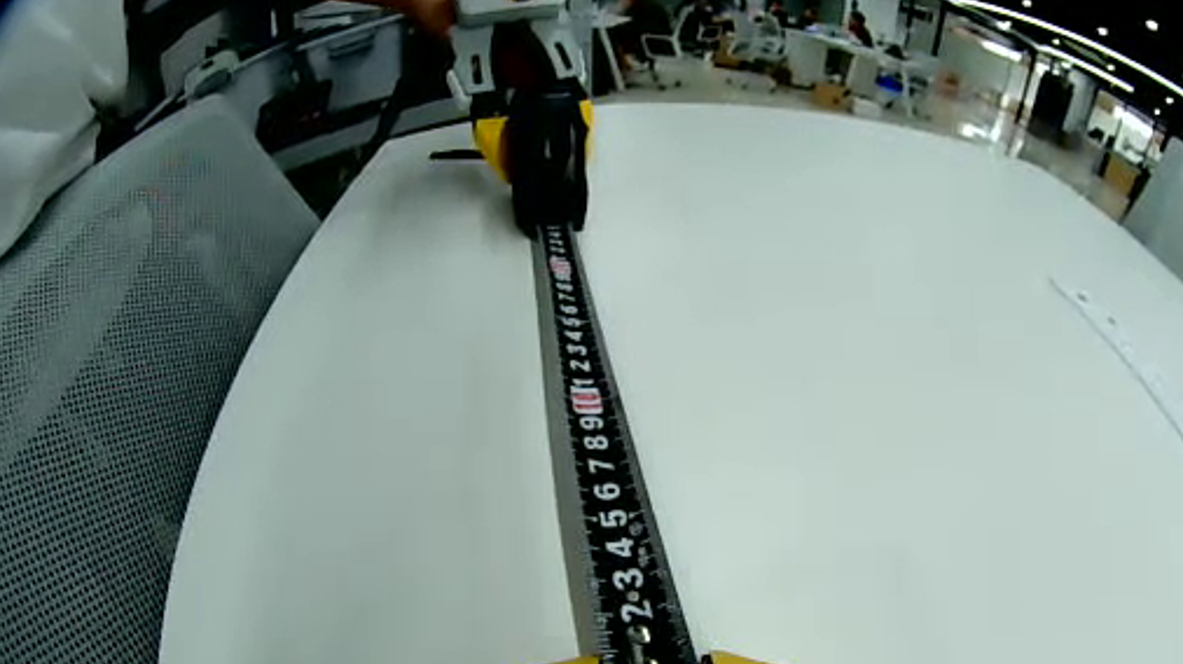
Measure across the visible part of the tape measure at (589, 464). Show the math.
Actual size: about 2.8 cm
Edge pixels: (554, 475), (632, 452)
Size in the image = sqrt((632 - 554)^2 + (475 - 452)^2) = 81 px
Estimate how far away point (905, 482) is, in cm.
16.9
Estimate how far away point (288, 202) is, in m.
0.30
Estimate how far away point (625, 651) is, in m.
0.11
